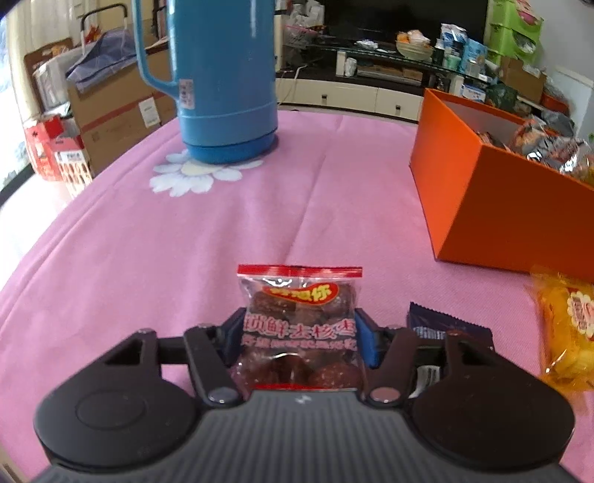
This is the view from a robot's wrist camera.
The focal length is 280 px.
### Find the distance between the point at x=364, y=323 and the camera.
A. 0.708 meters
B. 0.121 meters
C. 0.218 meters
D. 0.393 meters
B

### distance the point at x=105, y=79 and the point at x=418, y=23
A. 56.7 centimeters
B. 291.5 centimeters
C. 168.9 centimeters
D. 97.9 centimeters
C

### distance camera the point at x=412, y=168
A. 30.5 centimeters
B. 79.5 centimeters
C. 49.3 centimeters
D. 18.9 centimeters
A

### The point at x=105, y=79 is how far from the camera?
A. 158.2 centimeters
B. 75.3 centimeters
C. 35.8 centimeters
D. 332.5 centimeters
B

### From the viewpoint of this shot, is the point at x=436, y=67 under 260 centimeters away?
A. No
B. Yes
B

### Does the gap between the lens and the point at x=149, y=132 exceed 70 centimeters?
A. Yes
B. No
A

